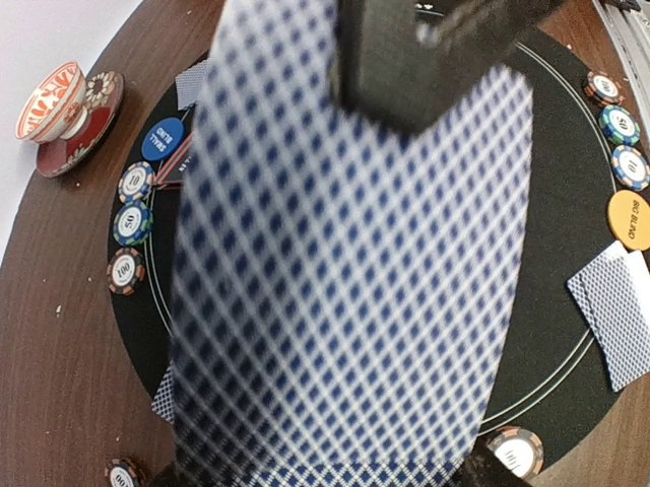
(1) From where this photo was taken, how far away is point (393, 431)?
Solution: 6.4 centimeters
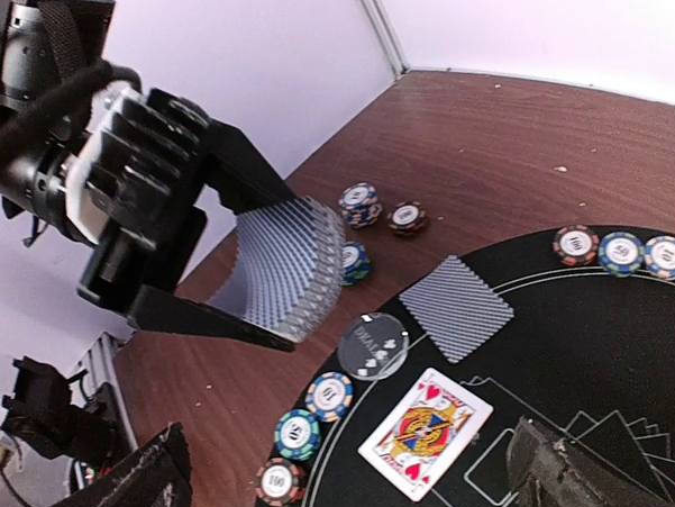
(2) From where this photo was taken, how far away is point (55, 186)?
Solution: 14.9 centimeters
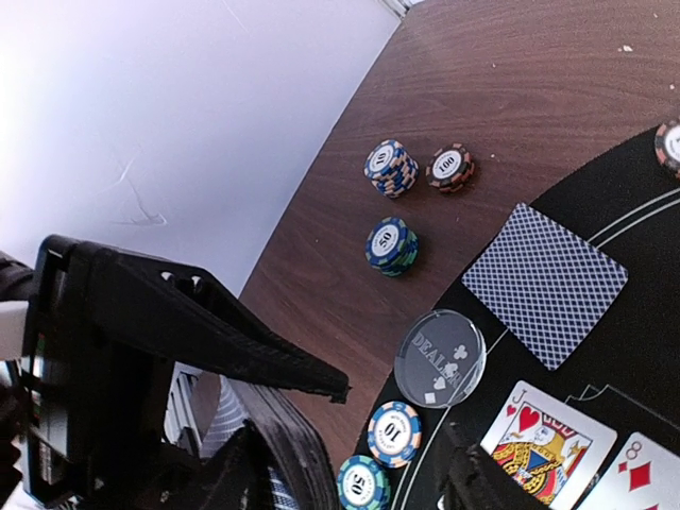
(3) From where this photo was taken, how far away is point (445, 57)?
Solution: 34.5 centimeters
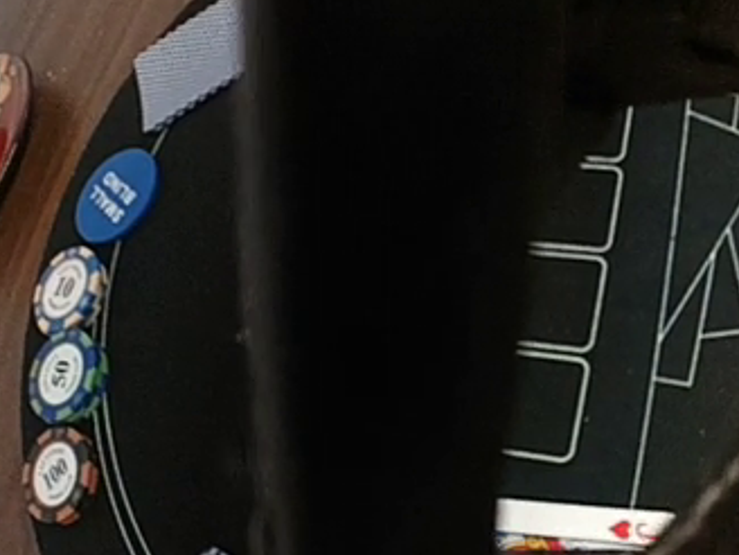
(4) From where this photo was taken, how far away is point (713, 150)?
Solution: 24.0 centimeters
